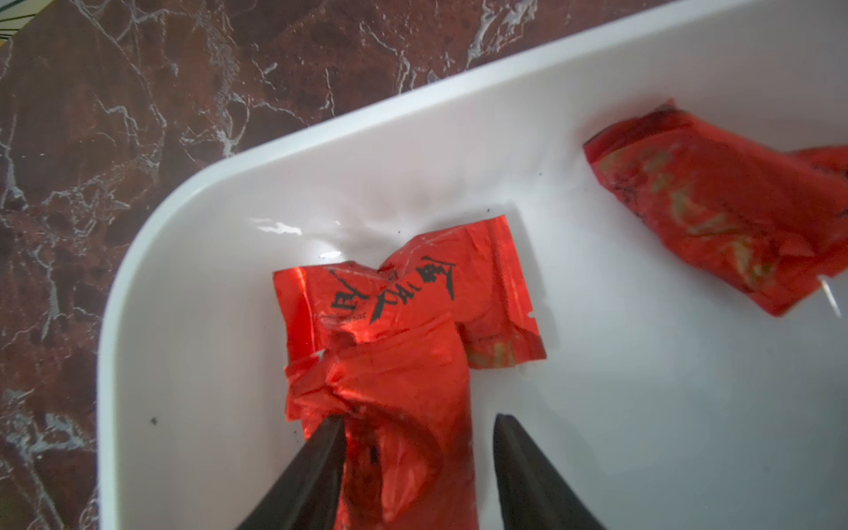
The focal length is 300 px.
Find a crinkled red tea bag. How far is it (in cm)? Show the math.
Position in the image: (346, 304)
Edges: (288, 341), (526, 286)
Size in pixels = √((526 − 288)² + (341 − 286)²) = 244 px
True size ≈ 9.0 cm
Depth = focal length × true size ÷ size in pixels = 300 × 9.0 ÷ 244 = 11.1 cm
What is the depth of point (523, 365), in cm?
12.4
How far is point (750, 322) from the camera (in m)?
0.111
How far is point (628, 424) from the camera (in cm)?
11.4
